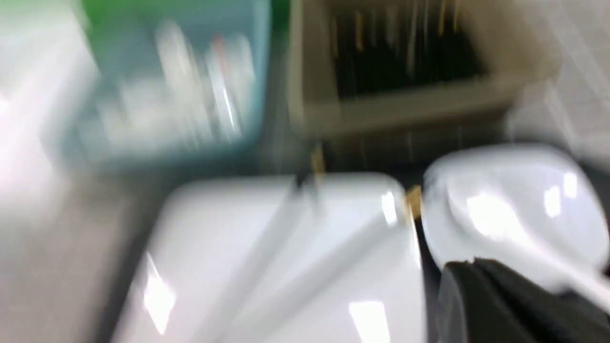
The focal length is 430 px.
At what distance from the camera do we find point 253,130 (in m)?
0.435

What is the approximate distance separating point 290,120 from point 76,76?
0.296 m

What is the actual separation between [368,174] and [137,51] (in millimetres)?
381

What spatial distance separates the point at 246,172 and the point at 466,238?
0.223 m

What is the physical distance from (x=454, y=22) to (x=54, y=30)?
508 mm

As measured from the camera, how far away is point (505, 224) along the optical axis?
35.0cm

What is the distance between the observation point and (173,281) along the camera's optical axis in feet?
1.272

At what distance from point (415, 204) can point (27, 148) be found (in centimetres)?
42.0

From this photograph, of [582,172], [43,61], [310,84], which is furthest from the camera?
[43,61]

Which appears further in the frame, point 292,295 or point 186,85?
point 186,85

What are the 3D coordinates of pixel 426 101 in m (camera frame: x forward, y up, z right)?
(0.357, 0.064, 0.093)

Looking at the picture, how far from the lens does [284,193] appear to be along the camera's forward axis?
417 millimetres

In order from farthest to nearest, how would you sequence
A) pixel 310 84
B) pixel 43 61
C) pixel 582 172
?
pixel 43 61, pixel 310 84, pixel 582 172

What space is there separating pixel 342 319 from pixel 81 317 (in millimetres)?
243

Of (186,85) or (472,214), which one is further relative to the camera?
(186,85)

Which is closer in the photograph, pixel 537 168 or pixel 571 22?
pixel 537 168

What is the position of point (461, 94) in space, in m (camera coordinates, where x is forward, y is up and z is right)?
(0.351, 0.069, 0.120)

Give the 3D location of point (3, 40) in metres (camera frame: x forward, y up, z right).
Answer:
(0.593, 0.191, -0.427)

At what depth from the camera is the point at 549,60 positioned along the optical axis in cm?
33.6

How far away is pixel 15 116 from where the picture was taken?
47.2cm

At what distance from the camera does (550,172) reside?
0.353 metres

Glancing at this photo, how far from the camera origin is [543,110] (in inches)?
16.19

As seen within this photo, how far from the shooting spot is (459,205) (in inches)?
14.35
